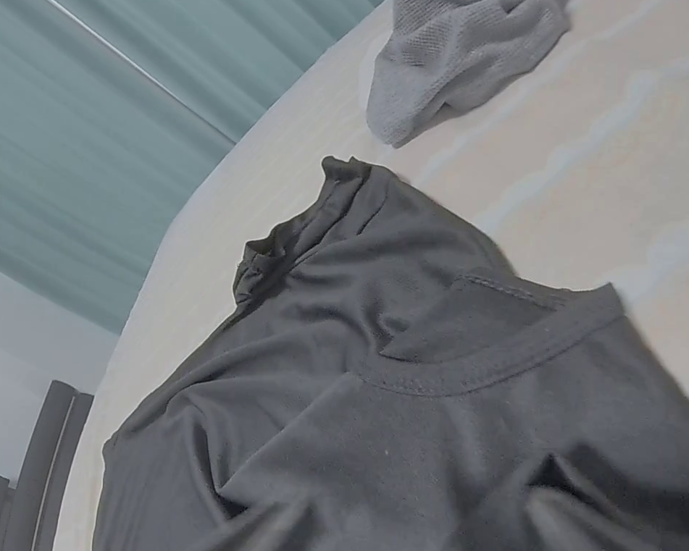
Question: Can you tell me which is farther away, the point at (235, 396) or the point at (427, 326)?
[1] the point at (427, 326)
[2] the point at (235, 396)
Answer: [2] the point at (235, 396)

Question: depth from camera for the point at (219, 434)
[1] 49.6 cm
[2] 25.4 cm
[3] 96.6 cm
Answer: [2] 25.4 cm

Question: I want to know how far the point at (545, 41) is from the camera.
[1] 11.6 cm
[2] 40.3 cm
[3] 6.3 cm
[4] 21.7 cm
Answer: [4] 21.7 cm

